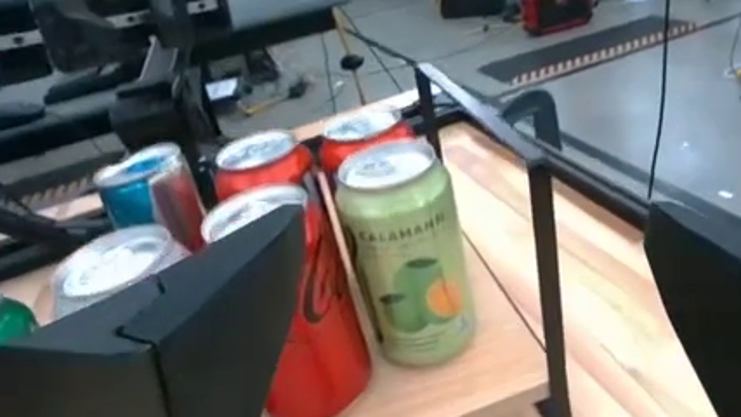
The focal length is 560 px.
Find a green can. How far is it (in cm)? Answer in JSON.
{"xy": [396, 207], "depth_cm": 28.7}
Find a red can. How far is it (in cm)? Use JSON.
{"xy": [266, 158], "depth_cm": 34.6}
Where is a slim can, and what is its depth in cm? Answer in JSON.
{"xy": [134, 252], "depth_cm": 26.9}
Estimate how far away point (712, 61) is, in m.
3.103
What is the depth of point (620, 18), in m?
4.189
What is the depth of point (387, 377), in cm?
32.6
